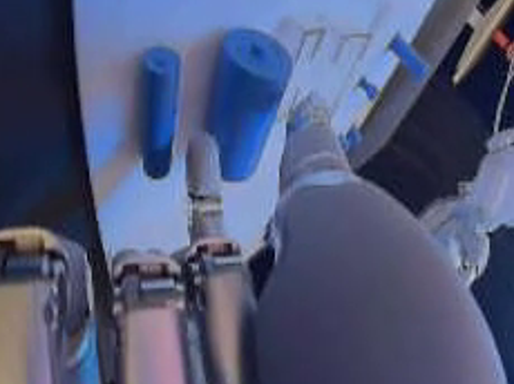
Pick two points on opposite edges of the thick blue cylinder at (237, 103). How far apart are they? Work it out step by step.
True size ≈ 3.0 cm
Edge pixels: (212, 95), (275, 117)
Size in the image = √((275 − 212)² + (117 − 95)²) = 67 px
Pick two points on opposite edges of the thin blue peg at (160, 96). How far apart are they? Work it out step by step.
True size ≈ 4.7 cm
Edge pixels: (160, 48), (160, 177)
Size in the image = 177 − 48 = 129 px
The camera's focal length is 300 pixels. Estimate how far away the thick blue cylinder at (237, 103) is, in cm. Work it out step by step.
Depth = focal length × true size / size in the image = 300 × 3.0 / 67 = 13.4 cm
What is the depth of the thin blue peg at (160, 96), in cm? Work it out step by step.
Depth = focal length × true size / size in the image = 300 × 4.7 / 129 = 10.9 cm
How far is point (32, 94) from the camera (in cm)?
8.0
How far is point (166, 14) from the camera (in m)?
0.098
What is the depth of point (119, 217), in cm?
15.3
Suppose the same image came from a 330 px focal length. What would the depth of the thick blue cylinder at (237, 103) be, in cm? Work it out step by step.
Depth = focal length × true size / size in the image = 330 × 3.0 / 67 = 14.8 cm
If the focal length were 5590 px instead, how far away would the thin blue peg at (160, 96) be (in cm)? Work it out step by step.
Depth = focal length × true size / size in the image = 5590 × 4.7 / 129 = 203.7 cm
